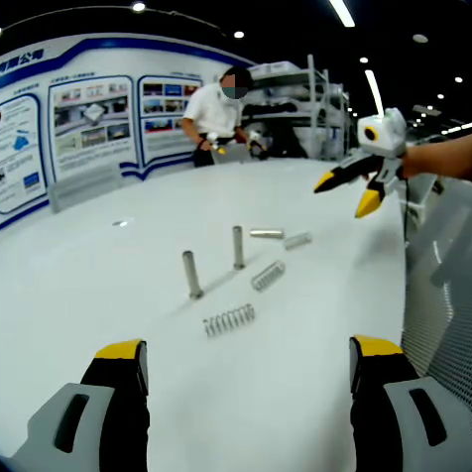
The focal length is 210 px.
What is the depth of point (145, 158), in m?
2.021
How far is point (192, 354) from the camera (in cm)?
16.6
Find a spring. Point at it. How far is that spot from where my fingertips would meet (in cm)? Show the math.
Where the fingertips would meet: at (250, 342), depth: about 11.6 cm
Spring: at (226, 321), depth: about 20.2 cm
Forward = object depth - fingertip depth = 20.2 - 11.6 = 8.6 cm
Right of the fingertips: about -2.2 cm
Down from the fingertips: about 2.1 cm
Total distance = sqrt(forward^2 + right^2 + down^2) = sqrt(8.6^2 + (-2.2)^2 + 2.1^2) = 9.1 cm
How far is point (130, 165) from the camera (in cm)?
191.2
